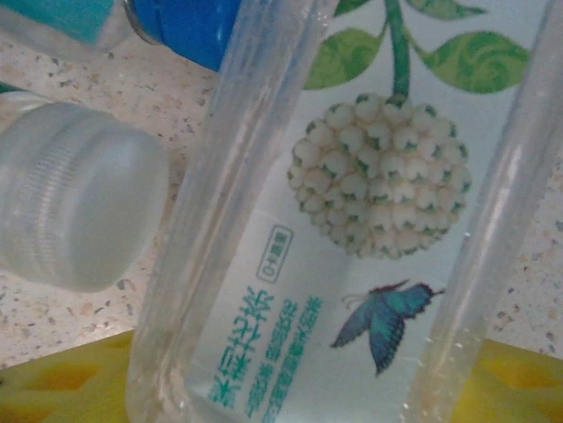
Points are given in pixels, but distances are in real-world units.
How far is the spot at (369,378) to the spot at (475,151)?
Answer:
Close to 3.4 cm.
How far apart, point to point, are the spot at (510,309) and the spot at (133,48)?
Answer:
Roughly 14.1 cm in a straight line.
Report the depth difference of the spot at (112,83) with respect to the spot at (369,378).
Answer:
The gap is 6.2 cm.
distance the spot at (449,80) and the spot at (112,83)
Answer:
Close to 10.3 cm.
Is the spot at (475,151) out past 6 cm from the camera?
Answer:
no
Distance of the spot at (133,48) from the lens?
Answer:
10.8 cm from the camera.
